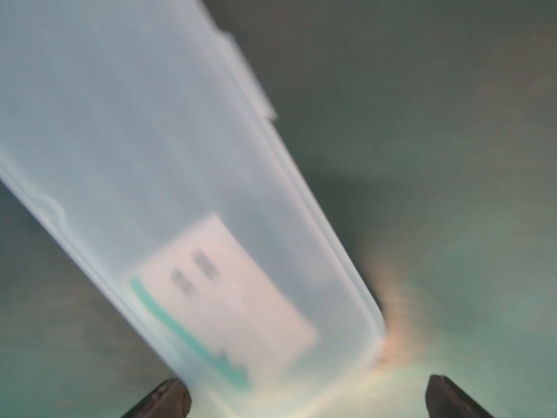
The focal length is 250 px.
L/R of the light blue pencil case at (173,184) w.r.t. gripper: left
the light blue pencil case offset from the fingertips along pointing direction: 1.1 in
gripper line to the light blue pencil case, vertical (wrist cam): up: 2.5 in
